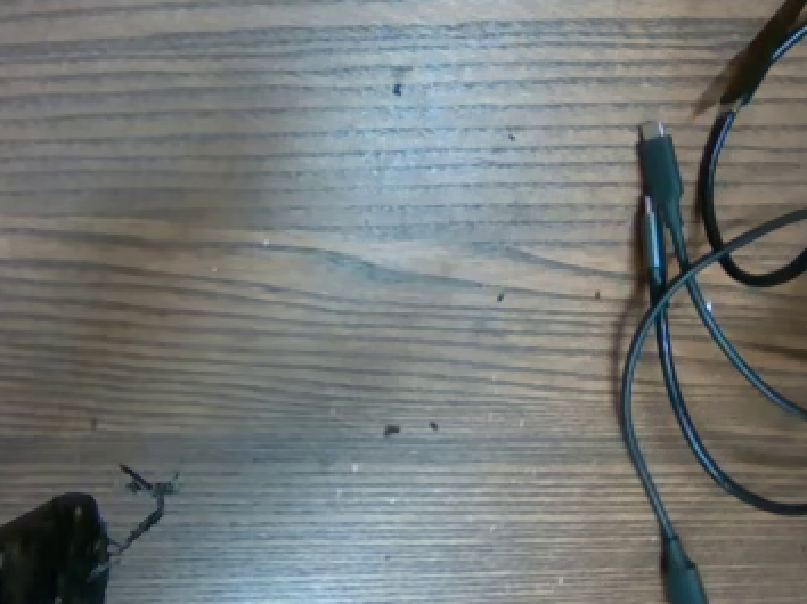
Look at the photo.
My fingers vs the plug @ <687, 598>: how far apart, left to right (mm)? No need to be exact.
right: 89

Relative to the claw's center line in the wrist camera, how far up or down is the plug @ <687, 598> (mm)? No need to be exact.
down: 184

By how much should the gripper move forward to bring its tips level with the plug @ <687, 598> (mm)? No need to be exact. Digits only.
147

